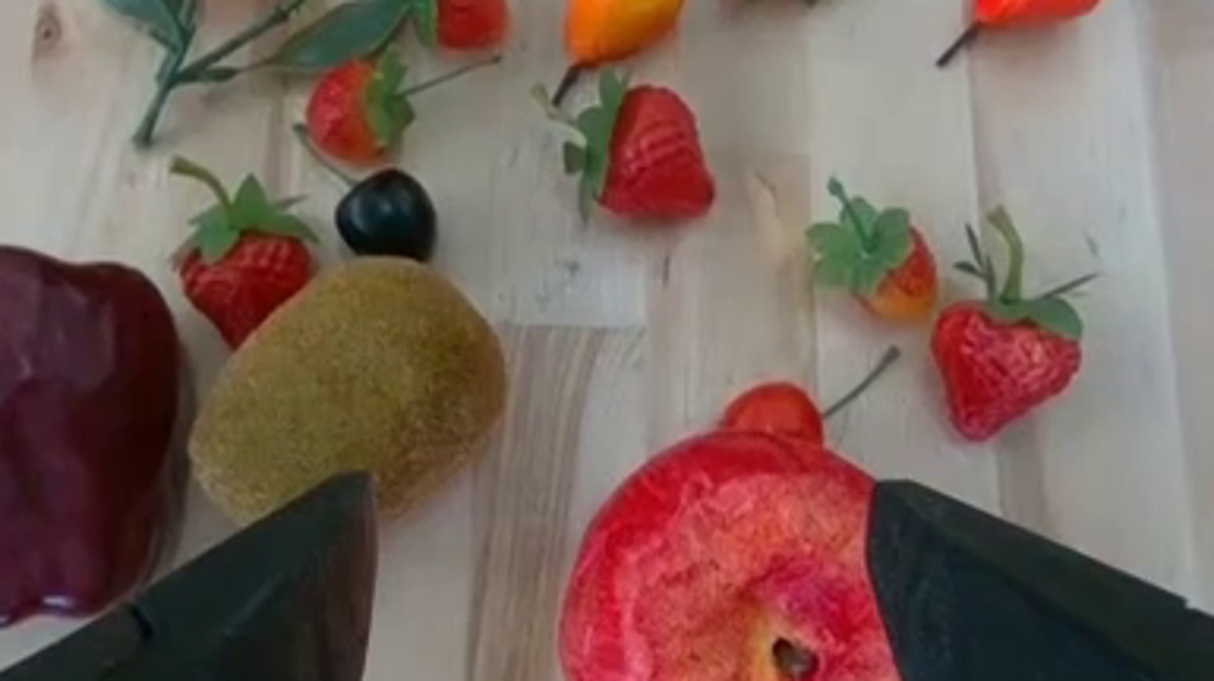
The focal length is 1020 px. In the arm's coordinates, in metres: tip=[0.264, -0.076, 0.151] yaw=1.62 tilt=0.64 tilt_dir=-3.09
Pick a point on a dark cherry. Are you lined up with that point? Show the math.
Dark cherry: at (389, 212)
Where the gripper would land, going straight down: (591, 577)
Error right in the image ≈ -0.047 m
Error up in the image ≈ 0.090 m
Image right, in the arm's axes = (cos(yaw), sin(yaw)) = (cos(1.62), sin(1.62)) = (-0.049, 0.999)
Image up, in the arm's axes = (-sin(yaw), cos(yaw)) = (-0.999, -0.049)
Move = error right × image right + error up × image up = -0.047 × (-0.049, 0.999) + 0.090 × (-0.999, -0.049) = (-0.088, -0.051) m
Goal = tip + move = (0.264, -0.076) + (-0.088, -0.051) = (0.176, -0.127) m
Distance to move = √((-0.088)² + (-0.051)²) = 0.102 m
Lined up (within 0.02 m)? 0.102 ≥ 0.02, so no
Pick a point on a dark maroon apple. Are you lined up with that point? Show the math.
Dark maroon apple: at (23, 430)
Where the gripper would land, going straight down: (591, 577)
Error right in the image ≈ -0.115 m
Error up in the image ≈ 0.030 m
Image right, in the arm's axes = (cos(yaw), sin(yaw)) = (cos(1.62), sin(1.62)) = (-0.049, 0.999)
Image up, in the arm's axes = (-sin(yaw), cos(yaw)) = (-0.999, -0.049)
Move = error right × image right + error up × image up = -0.115 × (-0.049, 0.999) + 0.030 × (-0.999, -0.049) = (-0.024, -0.116) m
Goal = tip + move = (0.264, -0.076) + (-0.024, -0.116) = (0.240, -0.192) m
Distance to move = √((-0.024)² + (-0.116)²) = 0.118 m
Lined up (within 0.02 m)? 0.118 ≥ 0.02, so no
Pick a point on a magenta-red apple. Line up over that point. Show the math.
Magenta-red apple: at (736, 622)
Where the gripper would land, going straight down: (591, 577)
Error right in the image ≈ 0.026 m
Error up in the image ≈ -0.009 m
Image right, in the arm's axes = (cos(yaw), sin(yaw)) = (cos(1.62), sin(1.62)) = (-0.049, 0.999)
Image up, in the arm's axes = (-sin(yaw), cos(yaw)) = (-0.999, -0.049)
Move = error right × image right + error up × image up = 0.026 × (-0.049, 0.999) + (-0.009) × (-0.999, -0.049) = (0.008, 0.026) m
Goal = tip + move = (0.264, -0.076) + (0.008, 0.026) = (0.272, -0.050) m
Distance to move = √(0.008² + 0.026²) = 0.027 m
Lined up to begin with (within 0.02 m)? 0.027 ≥ 0.02, so no
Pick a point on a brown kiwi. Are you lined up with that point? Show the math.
Brown kiwi: at (351, 379)
Where the gripper would land, going straight down: (591, 577)
Error right in the image ≈ -0.048 m
Error up in the image ≈ 0.040 m
Image right, in the arm's axes = (cos(yaw), sin(yaw)) = (cos(1.62), sin(1.62)) = (-0.049, 0.999)
Image up, in the arm's axes = (-sin(yaw), cos(yaw)) = (-0.999, -0.049)
Move = error right × image right + error up × image up = -0.048 × (-0.049, 0.999) + 0.040 × (-0.999, -0.049) = (-0.038, -0.050) m
Goal = tip + move = (0.264, -0.076) + (-0.038, -0.050) = (0.226, -0.126) m
Distance to move = √((-0.038)² + (-0.050)²) = 0.063 m
Lined up (within 0.02 m)? 0.063 ≥ 0.02, so no
